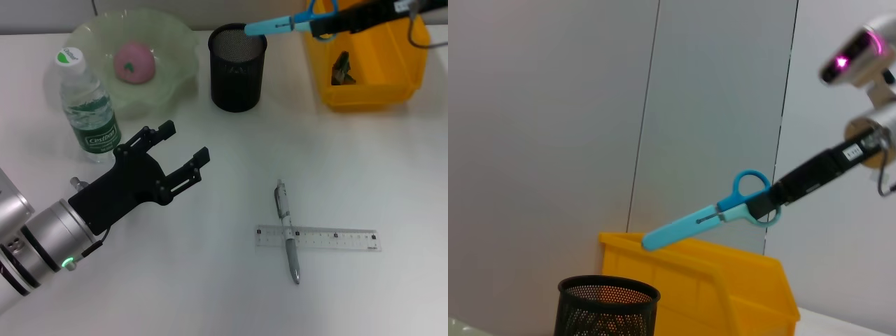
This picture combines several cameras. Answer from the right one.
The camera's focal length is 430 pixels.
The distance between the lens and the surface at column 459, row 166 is 0.410 m.
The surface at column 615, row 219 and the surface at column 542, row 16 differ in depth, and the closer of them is the surface at column 542, row 16.
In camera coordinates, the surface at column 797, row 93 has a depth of 0.880 m.
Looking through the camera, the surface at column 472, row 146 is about 0.418 m away.
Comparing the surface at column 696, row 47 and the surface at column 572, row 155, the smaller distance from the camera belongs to the surface at column 572, row 155.
